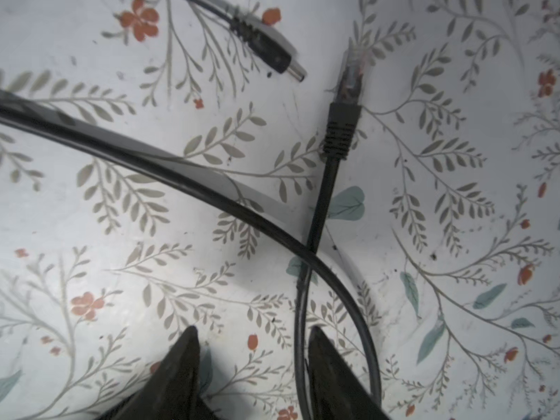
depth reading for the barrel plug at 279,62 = 10 cm
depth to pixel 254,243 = 12 cm
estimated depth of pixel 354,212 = 13 cm
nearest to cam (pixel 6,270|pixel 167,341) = pixel 6,270
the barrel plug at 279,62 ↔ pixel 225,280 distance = 10 cm
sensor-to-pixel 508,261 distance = 19 cm
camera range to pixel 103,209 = 9 cm
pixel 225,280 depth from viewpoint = 12 cm
